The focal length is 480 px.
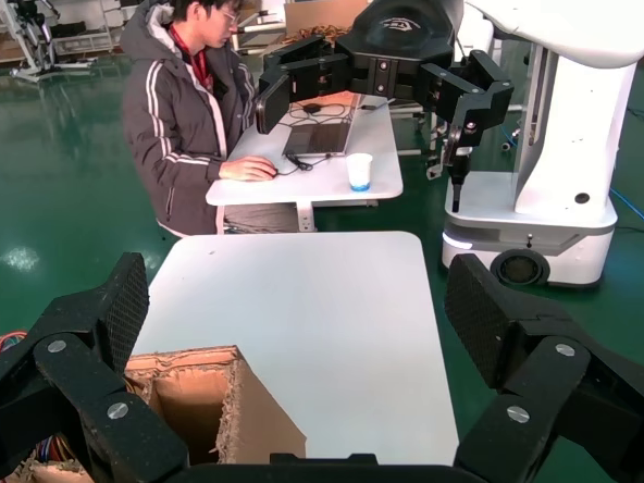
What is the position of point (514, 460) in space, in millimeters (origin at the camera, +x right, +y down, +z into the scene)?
(30, 34, 77)

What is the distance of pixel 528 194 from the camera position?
5.506ft

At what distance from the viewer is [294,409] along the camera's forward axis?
0.72 m

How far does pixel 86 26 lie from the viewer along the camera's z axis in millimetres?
5213

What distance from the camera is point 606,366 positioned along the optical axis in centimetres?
10.8

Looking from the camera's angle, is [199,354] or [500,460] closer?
[500,460]

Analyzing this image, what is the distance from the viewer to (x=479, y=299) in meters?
0.14

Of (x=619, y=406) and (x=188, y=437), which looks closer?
(x=619, y=406)

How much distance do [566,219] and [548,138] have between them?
306mm

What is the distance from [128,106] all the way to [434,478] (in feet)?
5.28

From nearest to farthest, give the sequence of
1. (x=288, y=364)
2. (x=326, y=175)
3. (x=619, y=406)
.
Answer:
(x=619, y=406)
(x=288, y=364)
(x=326, y=175)

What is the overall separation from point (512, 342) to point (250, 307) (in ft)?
2.70

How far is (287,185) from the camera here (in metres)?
1.46

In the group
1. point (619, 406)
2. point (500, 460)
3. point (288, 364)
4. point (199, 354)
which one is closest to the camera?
point (500, 460)

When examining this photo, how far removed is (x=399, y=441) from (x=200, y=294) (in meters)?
0.48

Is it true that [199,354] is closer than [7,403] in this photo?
No

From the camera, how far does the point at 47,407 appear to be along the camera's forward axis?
0.319 feet

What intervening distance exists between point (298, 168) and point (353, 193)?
0.24m

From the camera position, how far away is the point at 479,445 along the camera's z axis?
0.08 metres

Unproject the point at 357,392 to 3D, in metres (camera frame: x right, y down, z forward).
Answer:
(0.053, 0.235, 0.747)

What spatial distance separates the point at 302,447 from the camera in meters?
0.48

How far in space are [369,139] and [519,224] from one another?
60.5 cm

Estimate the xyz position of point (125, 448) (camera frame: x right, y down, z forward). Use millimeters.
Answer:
(-32, 34, 75)
